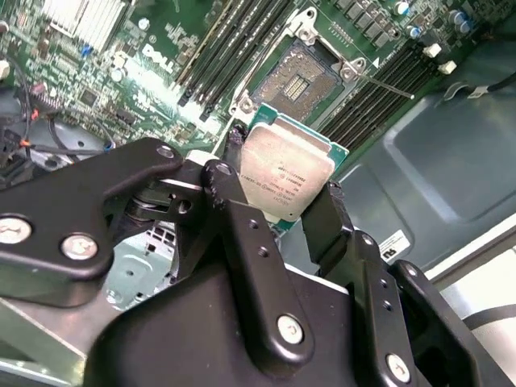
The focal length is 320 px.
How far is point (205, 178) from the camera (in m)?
0.11
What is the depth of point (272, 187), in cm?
14.9
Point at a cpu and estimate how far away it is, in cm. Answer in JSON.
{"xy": [284, 165], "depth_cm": 14.3}
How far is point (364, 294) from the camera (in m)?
0.09
